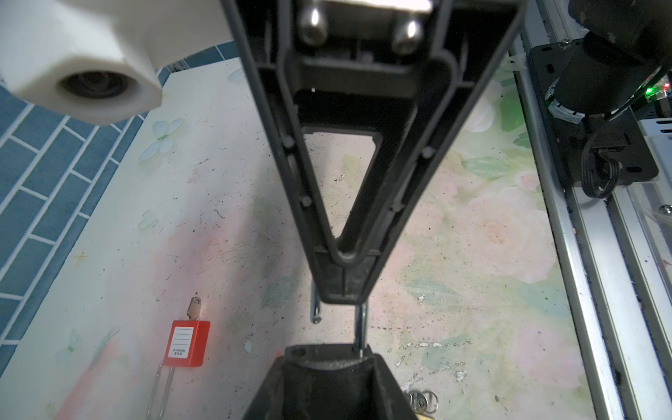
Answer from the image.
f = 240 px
1. From where this photo was taken, how far away is the spot at pixel <120, 227>?
[a] 1.633 metres
[b] 0.413 metres
[c] 3.247 metres
[d] 0.821 metres
b
2. Find the depth of the spot at pixel <274, 250>.
[a] 0.501 metres
[b] 0.309 metres
[c] 0.190 metres
[d] 0.117 metres
b
3. Which is further off, the spot at pixel <127, 151> or the spot at pixel <592, 328>?
[a] the spot at pixel <127, 151>
[b] the spot at pixel <592, 328>
a
4. Which has the larger distance to the camera, the spot at pixel <301, 369> or the spot at pixel <55, 145>?
[a] the spot at pixel <55, 145>
[b] the spot at pixel <301, 369>
a
5. What is the depth value of the spot at pixel <408, 338>?
[a] 0.111 metres
[b] 0.228 metres
b
